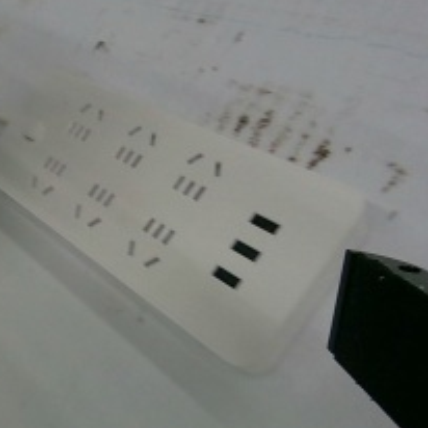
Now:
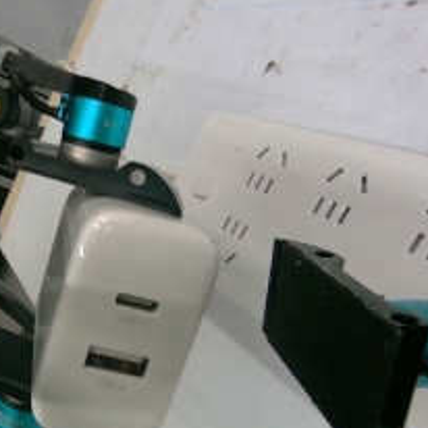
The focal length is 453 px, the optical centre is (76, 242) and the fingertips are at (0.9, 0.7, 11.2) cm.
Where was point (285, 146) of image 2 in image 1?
[102, 106]
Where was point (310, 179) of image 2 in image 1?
[117, 132]
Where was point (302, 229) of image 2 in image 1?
[105, 170]
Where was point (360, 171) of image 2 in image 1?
[152, 130]
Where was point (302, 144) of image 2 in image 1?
[115, 106]
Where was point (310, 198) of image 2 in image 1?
[115, 146]
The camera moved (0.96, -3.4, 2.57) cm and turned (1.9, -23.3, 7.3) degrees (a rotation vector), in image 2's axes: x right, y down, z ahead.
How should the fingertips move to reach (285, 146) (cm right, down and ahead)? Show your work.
In image 1: (102, 106)
Lens distortion: small
With the camera's turn undone = (102, 106) rotated by (-1.9, 23.3, -7.3) degrees = (281, 94)
Disparity in y = 94 − 146 = -52 px
Pixels from centre = 94 − 242 = -148 px
Depth = (focal length × move down − pixels from centre × move ahead) ÷ disparity = (453 × (-3.4) − (-148) × 2.57) ÷ (-52) = (-1540.2 − (-380.36)) ÷ (-52) = -1159.84 ÷ (-52) = 22.3 cm
Right of the camera = (x − centre x) × depth ÷ focal length = (285 − 76) × 22.3 ÷ 453 = 10.3 cm
Down from the camera = (y − centre y) × depth ÷ focal length = (146 − 242) × 22.3 ÷ 453 = -4.7 cm
From the fingertips = (right, down, depth) − fingertips = (10.3, -4.7, 22.3) − (0.9, 0.7, 11.2) = (9.4, -5.4, 11.1) cm
Between the fingers? no
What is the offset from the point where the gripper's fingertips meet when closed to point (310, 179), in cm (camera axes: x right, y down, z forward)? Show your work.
In image 1: (117, 132)
Lens distortion: small
With the camera's turn undone = (117, 132) rotated by (-1.9, 23.3, -7.3) degrees = (304, 118)
Disparity in y = 118 − 179 = -61 px
Pixels from centre = 118 − 242 = -124 px
Depth = (focal length × move down − pixels from centre × move ahead) ÷ disparity = (453 × (-3.4) − (-124) × 2.57) ÷ (-61) = (-1540.2 − (-318.68)) ÷ (-61) = -1221.52 ÷ (-61) = 20.0 cm
Right of the camera = (x − centre x) × depth ÷ focal length = (310 − 76) × 20.0 ÷ 453 = 10.3 cm
Down from the camera = (y − centre y) × depth ÷ focal length = (179 − 242) × 20.0 ÷ 453 = -2.8 cm
From the fingertips = (right, down, depth) − fingertips = (10.3, -2.8, 20.0) − (0.9, 0.7, 11.2) = (9.4, -3.5, 8.8) cm
Between the fingers? no
